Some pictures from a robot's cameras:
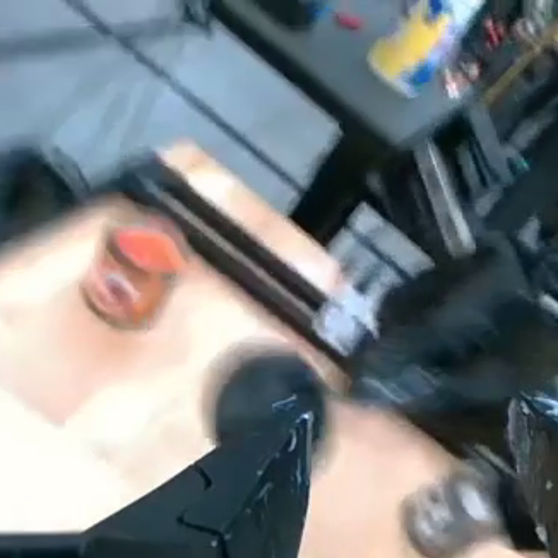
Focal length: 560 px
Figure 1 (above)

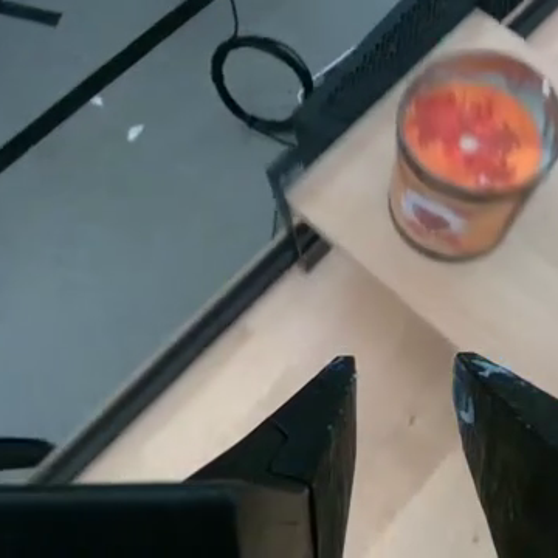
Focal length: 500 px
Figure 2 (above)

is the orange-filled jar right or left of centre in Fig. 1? Left
